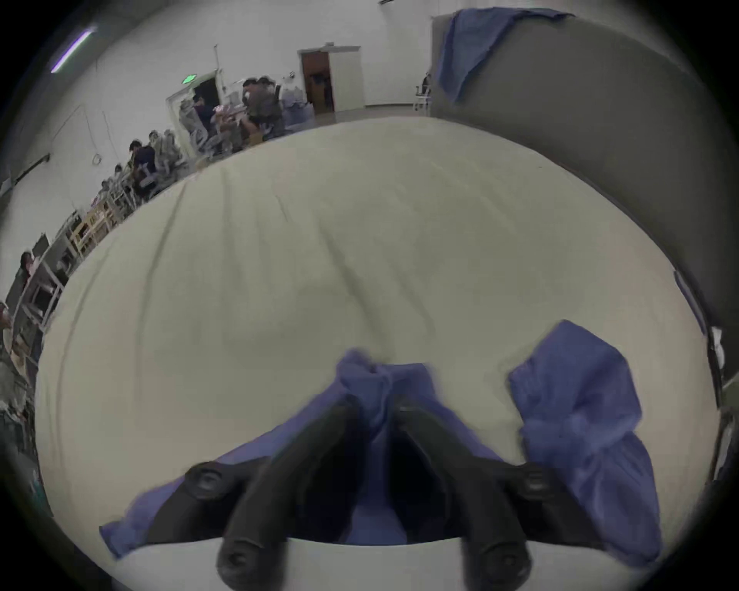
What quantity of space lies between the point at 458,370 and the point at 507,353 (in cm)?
4.8

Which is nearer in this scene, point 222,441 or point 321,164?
point 222,441

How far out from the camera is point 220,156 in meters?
2.37

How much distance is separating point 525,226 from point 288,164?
16.20 inches

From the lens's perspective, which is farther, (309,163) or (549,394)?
(309,163)

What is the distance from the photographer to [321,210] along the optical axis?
9.21 inches

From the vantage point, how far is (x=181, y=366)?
128 millimetres

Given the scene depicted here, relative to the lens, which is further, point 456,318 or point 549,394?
point 456,318

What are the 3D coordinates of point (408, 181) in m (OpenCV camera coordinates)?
(0.052, -0.155, 0.269)

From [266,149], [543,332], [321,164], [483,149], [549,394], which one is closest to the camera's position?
[549,394]

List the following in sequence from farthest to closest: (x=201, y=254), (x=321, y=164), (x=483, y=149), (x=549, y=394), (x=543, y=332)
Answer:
(x=483, y=149) → (x=321, y=164) → (x=201, y=254) → (x=543, y=332) → (x=549, y=394)

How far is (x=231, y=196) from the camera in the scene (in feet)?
0.99

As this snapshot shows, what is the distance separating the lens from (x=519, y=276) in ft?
0.53

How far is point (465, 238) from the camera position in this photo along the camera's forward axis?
0.631ft

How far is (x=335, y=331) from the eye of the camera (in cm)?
14.2

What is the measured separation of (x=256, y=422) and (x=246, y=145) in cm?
387.5

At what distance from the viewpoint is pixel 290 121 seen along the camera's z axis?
3.81 metres

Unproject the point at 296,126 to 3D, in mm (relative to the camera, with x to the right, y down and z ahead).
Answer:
(-1621, -3737, 3702)

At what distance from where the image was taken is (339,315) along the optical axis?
0.15 m

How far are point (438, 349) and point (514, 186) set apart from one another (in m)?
0.32

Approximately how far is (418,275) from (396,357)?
0.08 meters

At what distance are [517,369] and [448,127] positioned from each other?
2.528ft

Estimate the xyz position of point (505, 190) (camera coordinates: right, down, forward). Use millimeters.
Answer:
(198, -155, 258)
